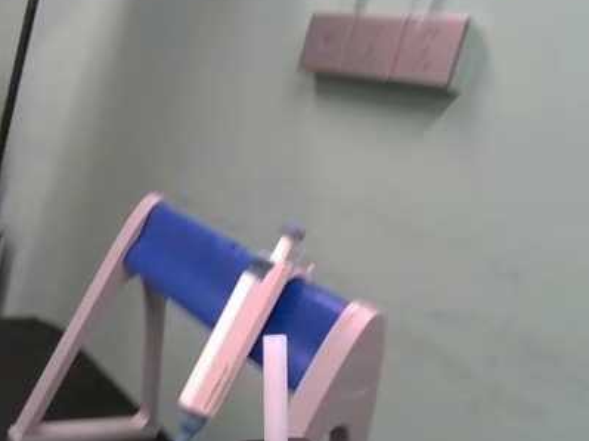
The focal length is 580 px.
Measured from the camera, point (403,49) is 80cm away.
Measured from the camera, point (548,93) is 71cm away.
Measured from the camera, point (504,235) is 72cm away.
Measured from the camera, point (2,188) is 180cm away.
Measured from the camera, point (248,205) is 102cm away.
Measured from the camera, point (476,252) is 74cm away.
